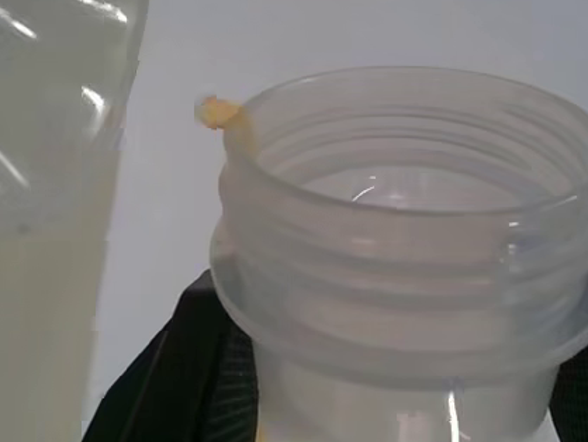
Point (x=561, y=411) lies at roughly 76 mm from the camera.
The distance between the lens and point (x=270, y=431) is 85 mm.
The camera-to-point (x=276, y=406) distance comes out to 80 mm.
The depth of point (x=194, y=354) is 67 mm.
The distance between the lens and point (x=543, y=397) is 76 mm.
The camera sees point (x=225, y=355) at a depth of 67 mm.
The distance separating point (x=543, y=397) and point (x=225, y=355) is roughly 46 mm.
